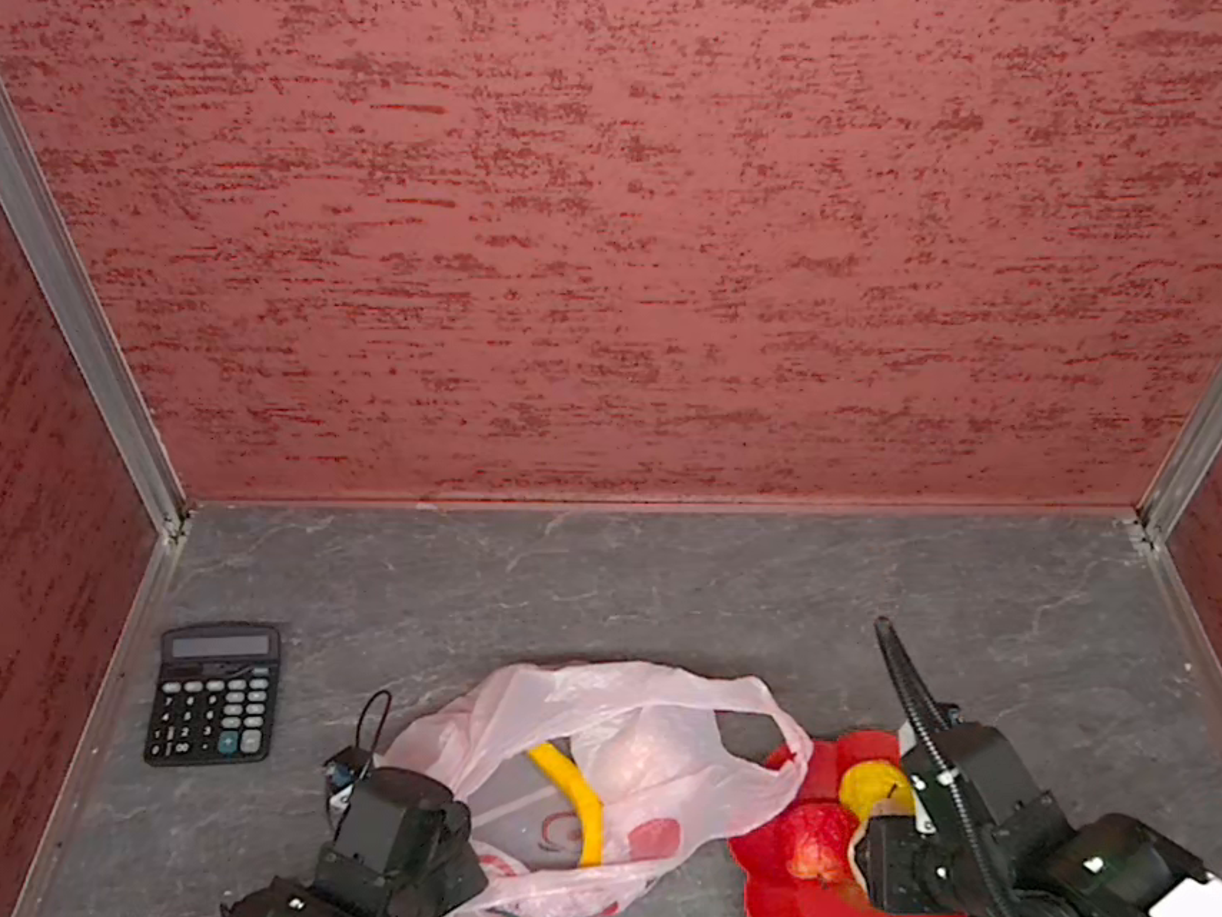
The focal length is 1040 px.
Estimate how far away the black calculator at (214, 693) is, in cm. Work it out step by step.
True span ≈ 12.6 cm
Edges: (150, 693), (278, 693)
Span in the image = 278 - 150 = 128 px
Distance from the camera = focal length · true span / span in the image = 1040 · 12.6 / 128 = 102.4 cm
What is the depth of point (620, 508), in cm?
125.4
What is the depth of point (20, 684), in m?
0.969
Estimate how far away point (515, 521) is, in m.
1.234
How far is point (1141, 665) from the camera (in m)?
1.100
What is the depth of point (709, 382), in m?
1.123
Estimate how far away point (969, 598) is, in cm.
116.2
